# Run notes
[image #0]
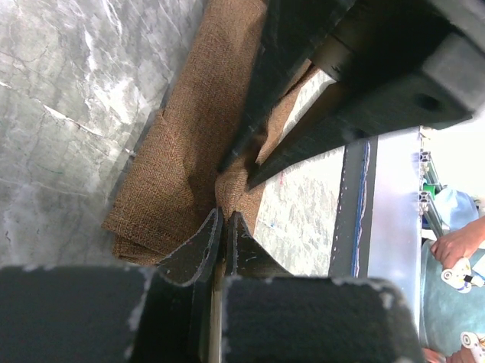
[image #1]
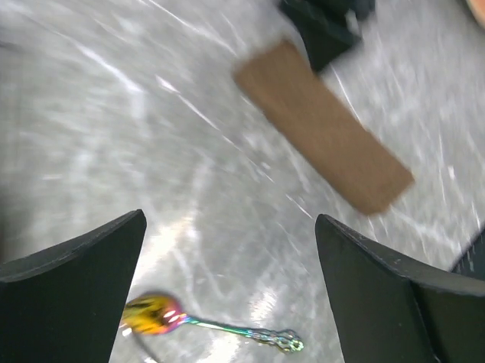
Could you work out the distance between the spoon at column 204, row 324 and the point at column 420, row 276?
0.314 metres

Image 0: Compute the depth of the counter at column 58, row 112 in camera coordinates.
0.134 metres

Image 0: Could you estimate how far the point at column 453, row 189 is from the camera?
1.005 metres

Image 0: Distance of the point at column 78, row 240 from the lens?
0.138 metres

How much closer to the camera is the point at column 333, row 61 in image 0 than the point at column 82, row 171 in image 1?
0.230 metres

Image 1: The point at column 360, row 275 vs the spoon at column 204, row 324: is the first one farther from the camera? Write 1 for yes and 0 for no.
0

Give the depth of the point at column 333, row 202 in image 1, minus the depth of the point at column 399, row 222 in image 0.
-0.233 metres

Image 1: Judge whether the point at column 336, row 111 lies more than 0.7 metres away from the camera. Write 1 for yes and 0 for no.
0

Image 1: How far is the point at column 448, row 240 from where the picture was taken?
0.376 metres

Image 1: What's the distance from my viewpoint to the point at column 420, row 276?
0.073 metres

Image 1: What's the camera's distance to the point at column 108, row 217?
0.353 metres

